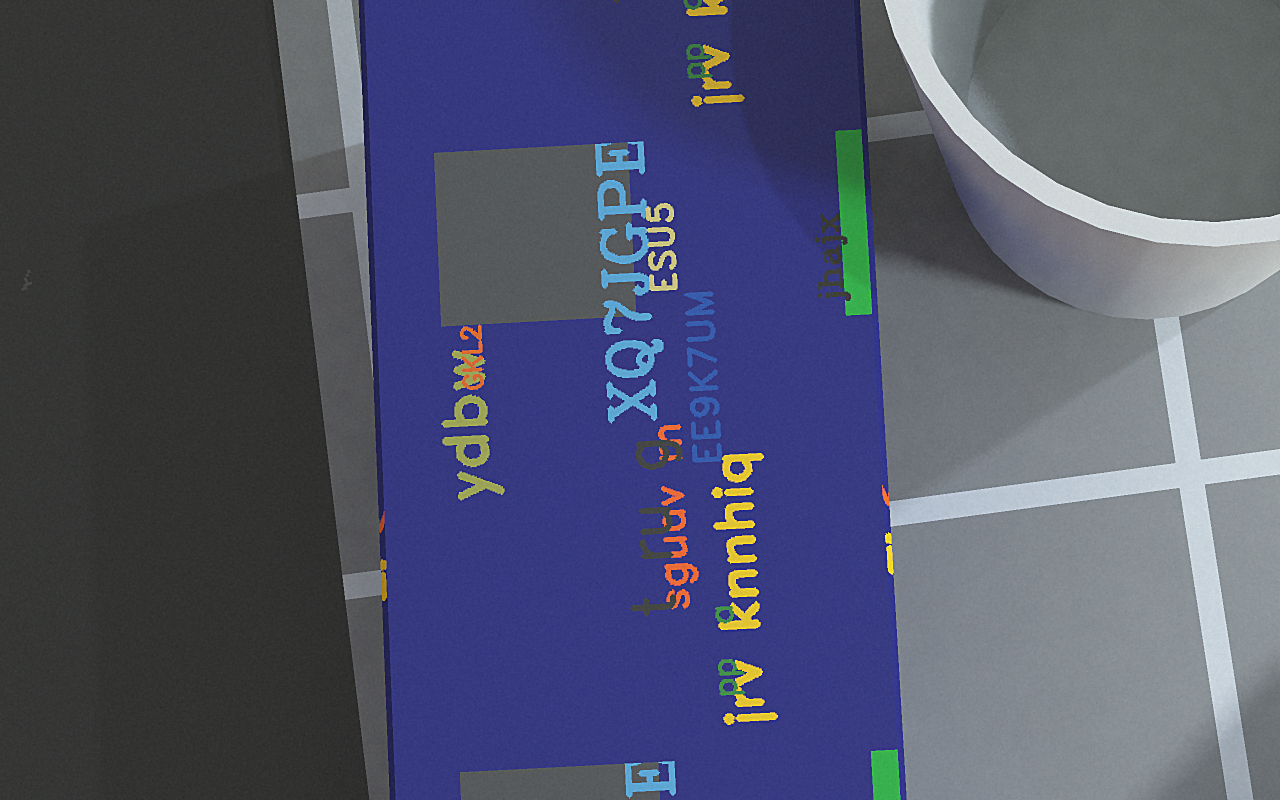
Q1. Along the viewing direction, how far away is the point at (982,413)?
A1. 67.0cm

Q2. Could you estimate how far the point at (769,665) is from the camera?
A2. 58.7cm

Q3. If I'm looking through this camera, how far away is the point at (1179,499)?
A3. 66.6cm

Q4. i need the depth for the point at (513,229)
A4. 59.8cm

Q5. what is distance of the point at (427,188) to the camera
A5. 60.0cm

Q6. At what distance from the camera does the point at (841,157) appear?
A6. 59.9cm

Q7. From where this photo was taken, how far away is the point at (1269,474)?
A7. 66.7cm

